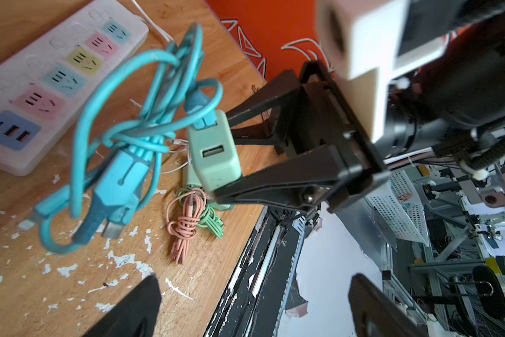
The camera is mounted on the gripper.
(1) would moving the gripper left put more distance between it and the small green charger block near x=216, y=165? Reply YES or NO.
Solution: NO.
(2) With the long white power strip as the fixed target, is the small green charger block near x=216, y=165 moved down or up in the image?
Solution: Up.
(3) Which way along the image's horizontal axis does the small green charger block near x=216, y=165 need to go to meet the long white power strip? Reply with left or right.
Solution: Left.
